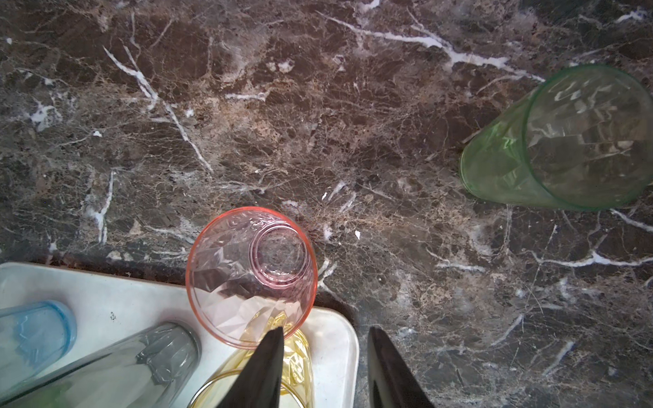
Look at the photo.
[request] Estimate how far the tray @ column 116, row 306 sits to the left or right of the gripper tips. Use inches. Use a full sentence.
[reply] I need to move sideways to line up with the tray @ column 116, row 306, and the move is 8.4 in left.
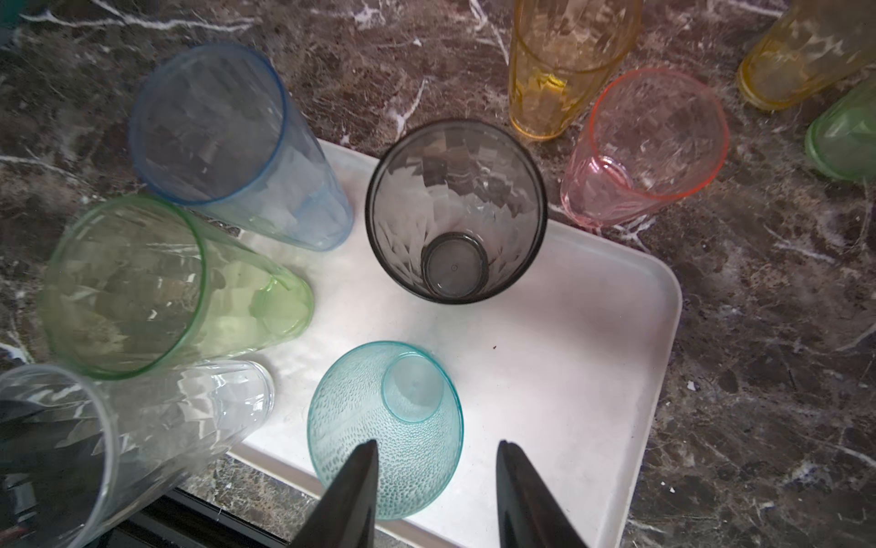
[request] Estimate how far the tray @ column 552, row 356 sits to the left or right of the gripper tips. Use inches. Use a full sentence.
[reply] I need to move sideways to line up with the tray @ column 552, row 356, and the move is 3.9 in right.
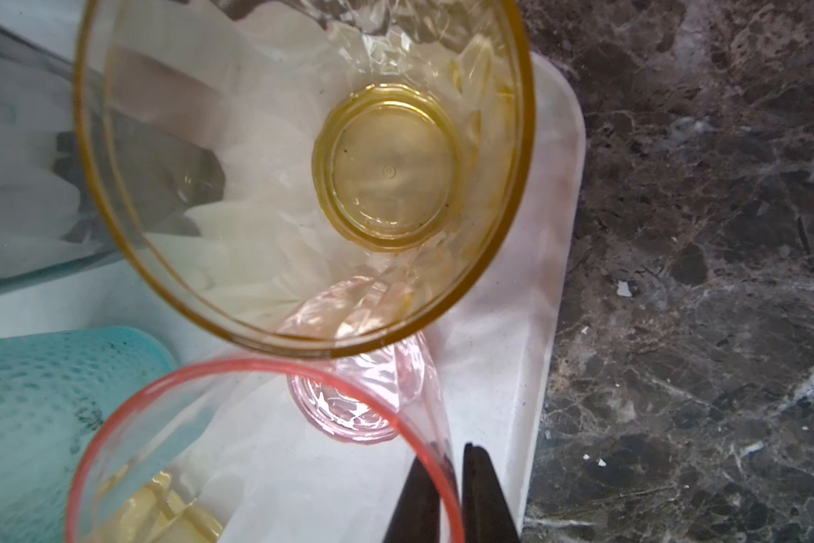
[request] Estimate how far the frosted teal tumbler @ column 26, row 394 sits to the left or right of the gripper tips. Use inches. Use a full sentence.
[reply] I need to move sideways to line up with the frosted teal tumbler @ column 26, row 394, and the move is 5.0 in left.
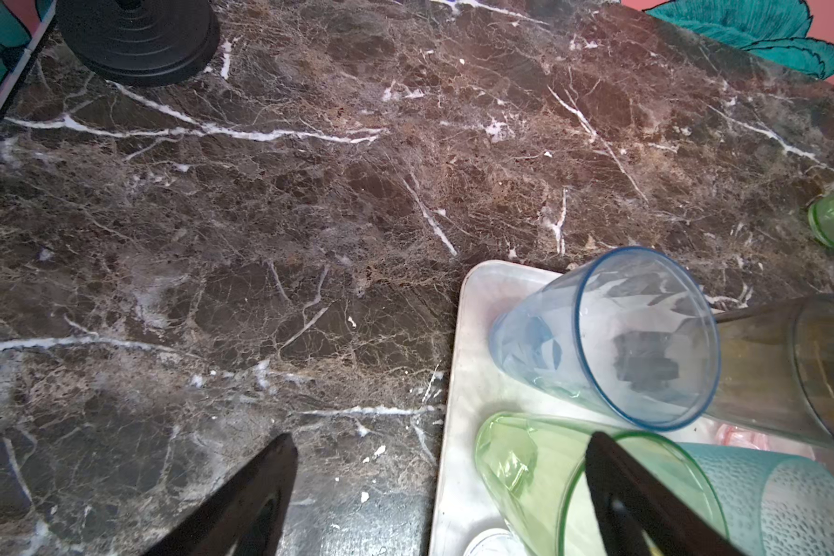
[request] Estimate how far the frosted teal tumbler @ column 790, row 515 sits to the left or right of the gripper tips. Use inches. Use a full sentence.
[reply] I need to move sideways to line up with the frosted teal tumbler @ column 790, row 515, and the move is 7.7 in right.
